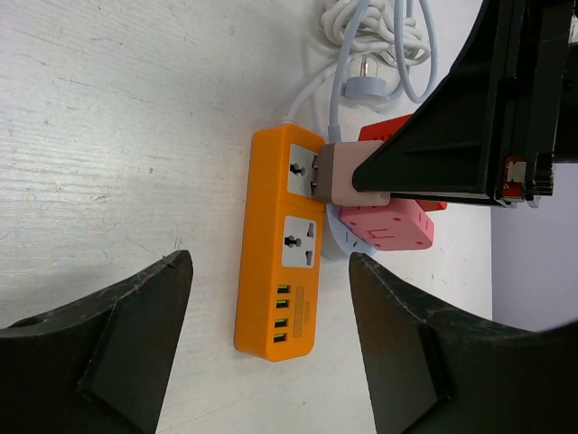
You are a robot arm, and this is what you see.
Q1. left/right distance from the fingertips to the pink plastic plug located at (394,226)
A1. 3 in to the right

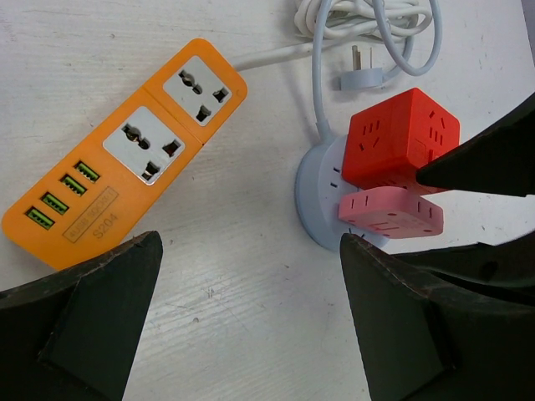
Q2. left/right distance from the fingertips to the pink plug located at (390,212)
A2. 4 in to the right

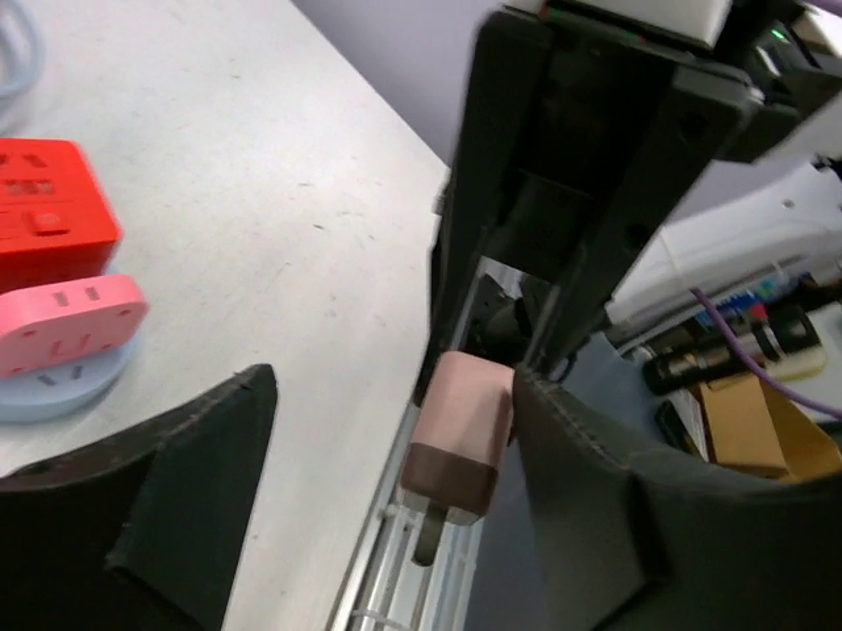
Q3. left/right distance from the fingertips to the red cube adapter located at (59,230)
A3. 6 in to the left

